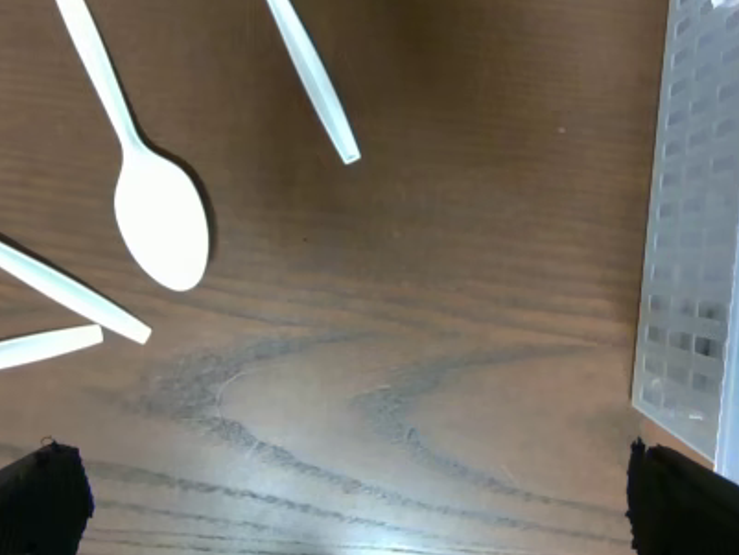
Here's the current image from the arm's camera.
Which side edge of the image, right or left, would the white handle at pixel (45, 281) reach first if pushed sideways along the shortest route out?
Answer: left
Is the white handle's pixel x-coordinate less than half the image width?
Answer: yes
